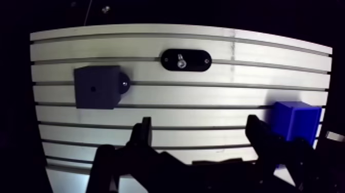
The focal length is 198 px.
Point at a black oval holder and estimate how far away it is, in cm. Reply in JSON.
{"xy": [197, 60], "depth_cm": 38.9}
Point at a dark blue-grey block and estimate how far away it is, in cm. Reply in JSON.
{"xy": [97, 87], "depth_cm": 33.9}
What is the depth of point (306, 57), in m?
0.404
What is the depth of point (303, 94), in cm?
42.7
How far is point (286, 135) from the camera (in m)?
0.374
